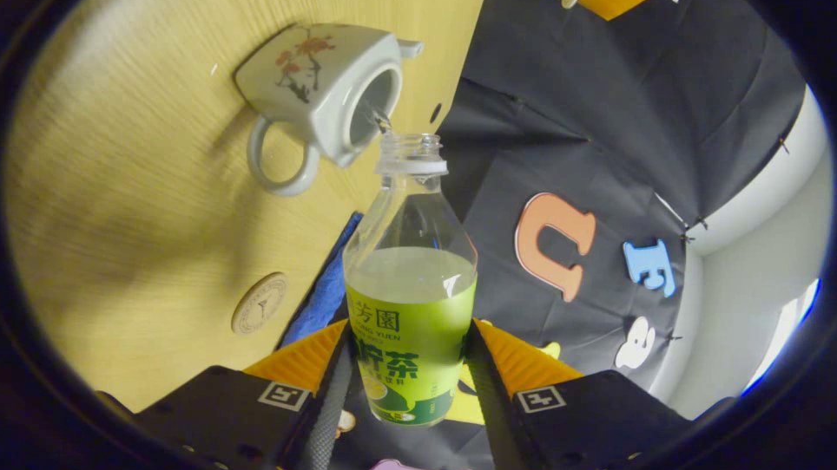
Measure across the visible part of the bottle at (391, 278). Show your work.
True size ≈ 5.3 cm
Opposite edges: (345, 278), (476, 278)
Size in the image = 476 − 345 = 131 px
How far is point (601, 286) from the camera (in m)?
0.75
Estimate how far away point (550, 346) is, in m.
0.63
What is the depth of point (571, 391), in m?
0.06
